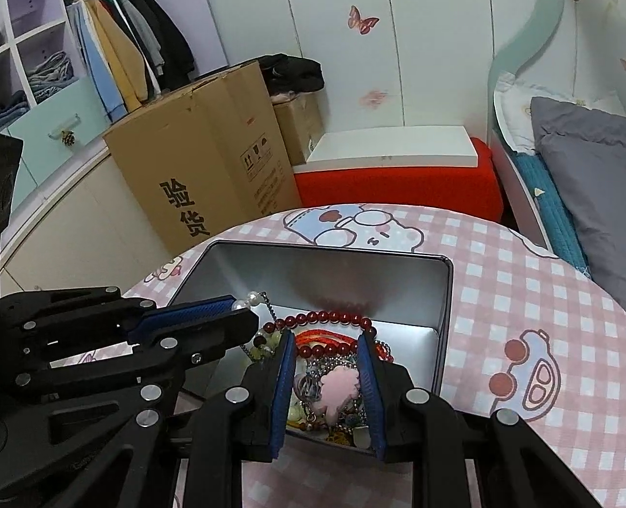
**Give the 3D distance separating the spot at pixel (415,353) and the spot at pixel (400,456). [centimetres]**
They're about 11.0 centimetres apart.

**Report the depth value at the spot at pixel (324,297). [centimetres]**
Roughly 18.7 centimetres.

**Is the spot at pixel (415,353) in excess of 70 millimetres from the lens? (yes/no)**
Yes.

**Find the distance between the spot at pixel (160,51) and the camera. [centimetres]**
The spot at pixel (160,51) sits about 88.7 centimetres away.

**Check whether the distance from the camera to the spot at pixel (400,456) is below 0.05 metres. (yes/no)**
No.

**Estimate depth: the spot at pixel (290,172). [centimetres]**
102.6 centimetres from the camera.

